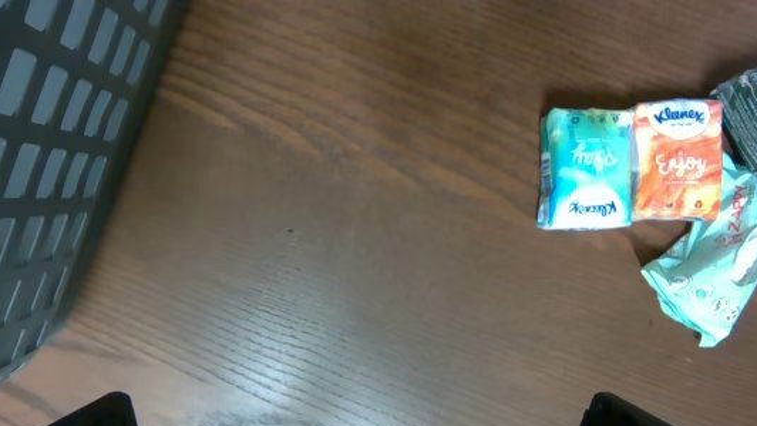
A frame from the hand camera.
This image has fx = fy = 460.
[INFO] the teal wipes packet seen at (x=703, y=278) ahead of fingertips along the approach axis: 17.8 cm
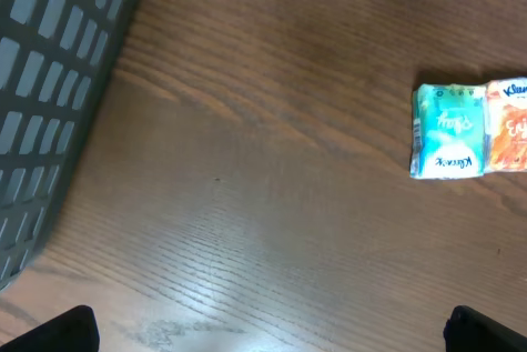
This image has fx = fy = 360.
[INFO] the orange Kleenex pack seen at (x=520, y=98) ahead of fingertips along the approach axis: 21.7 cm
